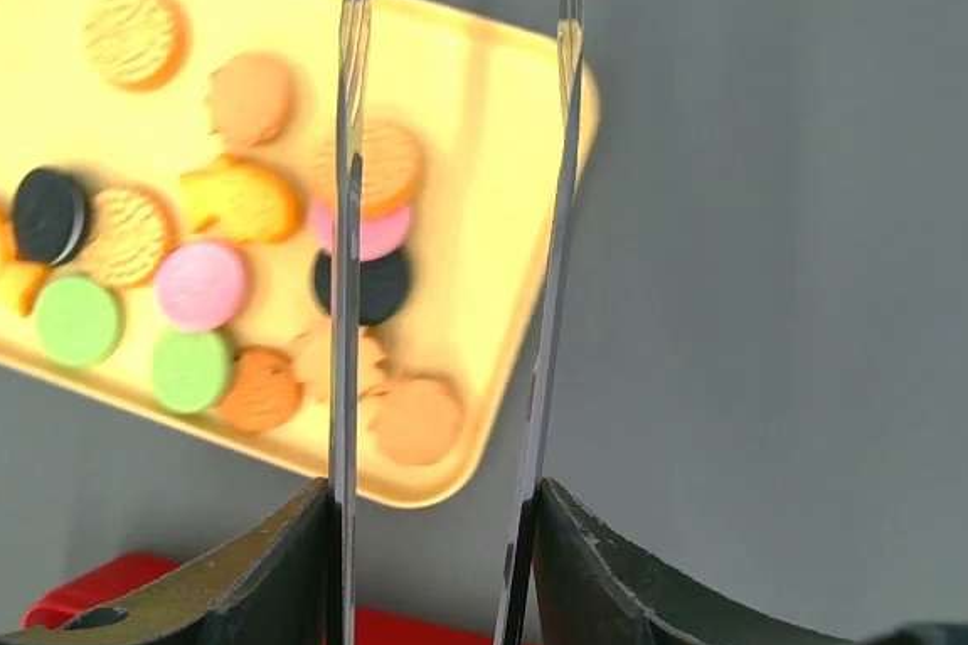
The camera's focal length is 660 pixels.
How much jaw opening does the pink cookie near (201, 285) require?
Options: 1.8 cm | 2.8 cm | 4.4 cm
4.4 cm

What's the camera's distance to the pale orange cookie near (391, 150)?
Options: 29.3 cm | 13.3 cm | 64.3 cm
29.3 cm

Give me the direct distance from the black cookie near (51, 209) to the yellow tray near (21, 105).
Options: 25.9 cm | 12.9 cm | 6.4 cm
6.4 cm

